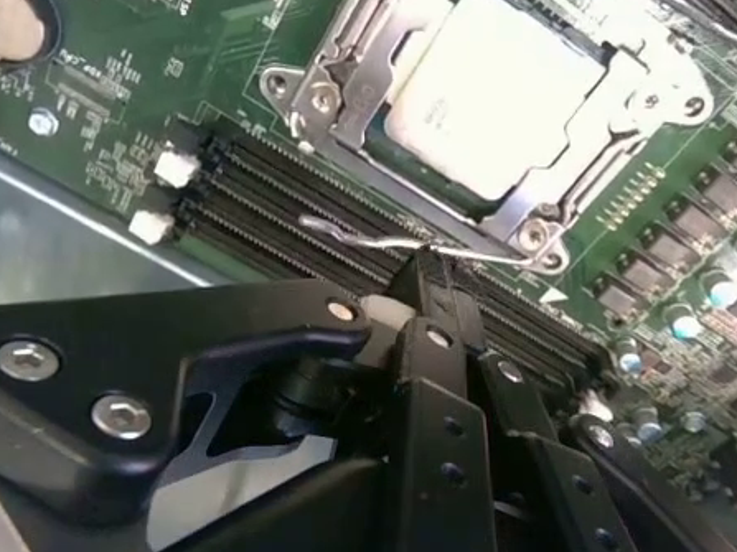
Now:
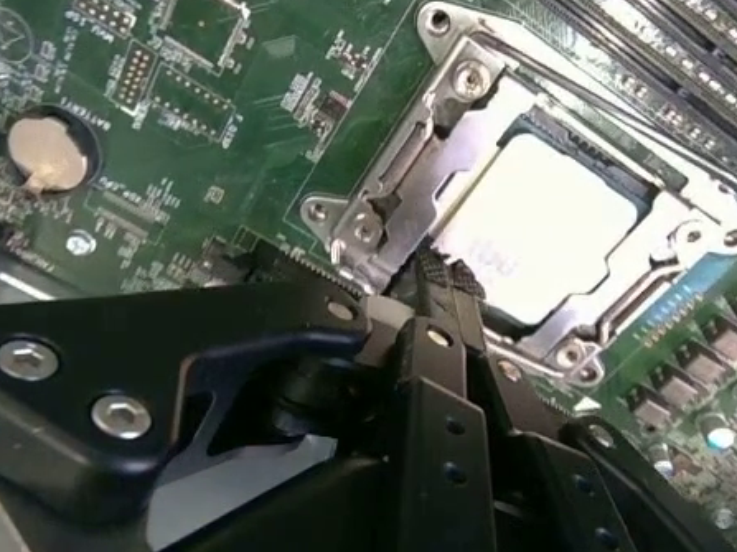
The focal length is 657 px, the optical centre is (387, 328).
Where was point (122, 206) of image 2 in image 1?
[83, 82]
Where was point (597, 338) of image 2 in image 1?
[560, 219]
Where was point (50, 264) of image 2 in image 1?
[14, 148]
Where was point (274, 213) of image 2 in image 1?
[234, 87]
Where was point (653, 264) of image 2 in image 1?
[613, 135]
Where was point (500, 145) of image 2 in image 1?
[453, 1]
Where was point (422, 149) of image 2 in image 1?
[376, 7]
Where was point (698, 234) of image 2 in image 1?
[656, 100]
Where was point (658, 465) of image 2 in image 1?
[627, 363]
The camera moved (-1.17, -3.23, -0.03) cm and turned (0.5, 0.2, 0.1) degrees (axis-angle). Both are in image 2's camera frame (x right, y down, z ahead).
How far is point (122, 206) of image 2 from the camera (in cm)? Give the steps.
In image 1: (83, 82)
Lens distortion: small
Corrected for the turn = (83, 82) rotated by (-0.5, -0.2, -0.1) degrees = (81, 89)
Parallax in y = 89 - 206 = -117 px
Pixels from centre = 89 - 328 = -239 px
Depth = (focal length · move down - pixels from centre · move ahead) / parallax = (657 · (-3.23) - (-239) · (-0.03)) / (-117) = (-2122.11 - 7.17) / (-117) = -2129.28 / (-117) = 18.2 cm
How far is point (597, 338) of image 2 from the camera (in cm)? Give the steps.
In image 1: (560, 219)
Lens distortion: small
Corrected for the turn = (560, 219) rotated by (-0.5, -0.2, -0.1) degrees = (557, 225)
Parallax in y = 225 - 338 = -113 px
Pixels from centre = 225 - 328 = -103 px
Depth = (focal length · move down - pixels from centre · move ahead) / parallax = (657 · (-3.23) - (-103) · (-0.03)) / (-113) = (-2122.11 - 3.09) / (-113) = -2125.2 / (-113) = 18.8 cm
